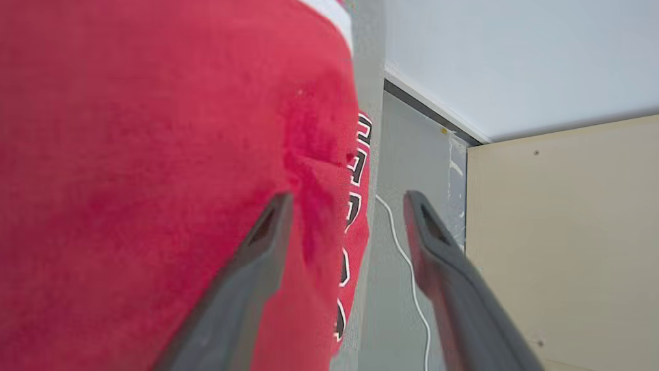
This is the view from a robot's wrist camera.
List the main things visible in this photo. red fabric with lettering, white cord, beige panel, gripper fingers
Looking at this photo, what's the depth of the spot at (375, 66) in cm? 28.0
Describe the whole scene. A large piece of red fabric fills the left side of the view, with black-and-white lettering along part of it. To its right, a thin white cord lies on a grey surface, with a beige panel and a pale wall beyond. Two dark, blurry gripper fingers reach in from the bottom edge.
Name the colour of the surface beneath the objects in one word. Grey
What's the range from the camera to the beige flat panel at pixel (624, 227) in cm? 70.3
